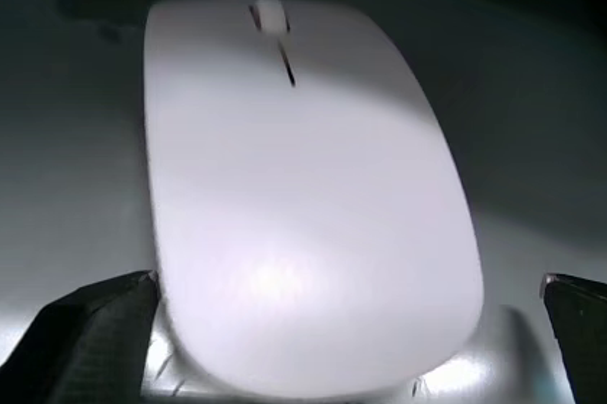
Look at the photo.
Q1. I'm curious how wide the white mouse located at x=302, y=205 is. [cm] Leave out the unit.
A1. 5.9

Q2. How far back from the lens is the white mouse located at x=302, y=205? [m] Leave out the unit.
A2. 0.102

